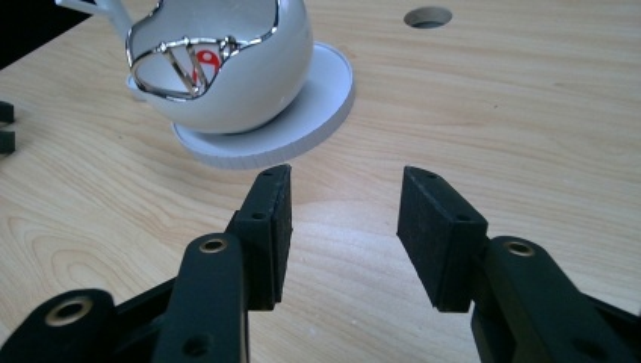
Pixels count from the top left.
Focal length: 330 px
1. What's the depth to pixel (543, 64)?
~27.4 cm
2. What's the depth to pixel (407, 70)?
~30.1 cm
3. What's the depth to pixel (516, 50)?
~29.2 cm
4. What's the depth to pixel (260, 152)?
~24.7 cm
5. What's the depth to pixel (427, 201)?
~8.6 cm
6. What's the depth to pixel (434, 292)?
~8.1 cm
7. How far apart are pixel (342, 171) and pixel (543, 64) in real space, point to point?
~19.8 cm
